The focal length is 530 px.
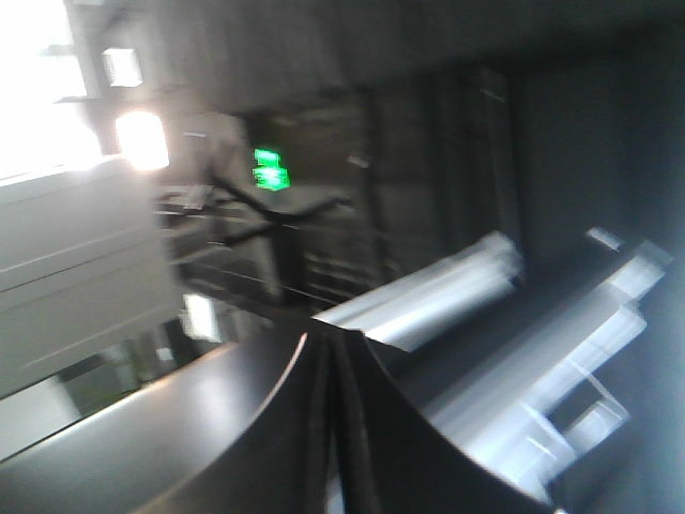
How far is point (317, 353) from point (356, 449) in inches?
1.18

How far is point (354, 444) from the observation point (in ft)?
0.246

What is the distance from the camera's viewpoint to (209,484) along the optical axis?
6.3 cm

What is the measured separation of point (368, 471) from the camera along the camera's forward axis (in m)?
0.066

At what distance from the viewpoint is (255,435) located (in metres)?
0.076

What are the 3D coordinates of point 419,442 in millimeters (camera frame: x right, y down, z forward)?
(13, 29, 73)

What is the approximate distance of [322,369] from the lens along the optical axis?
96 millimetres

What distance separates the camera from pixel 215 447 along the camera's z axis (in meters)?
0.712

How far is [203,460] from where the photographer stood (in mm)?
691

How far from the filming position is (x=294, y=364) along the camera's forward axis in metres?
0.098

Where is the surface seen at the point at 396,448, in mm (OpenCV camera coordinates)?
(9, 29, 71)

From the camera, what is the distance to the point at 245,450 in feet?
0.237

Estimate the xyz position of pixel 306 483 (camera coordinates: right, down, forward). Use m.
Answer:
(-0.002, 0.029, 0.063)
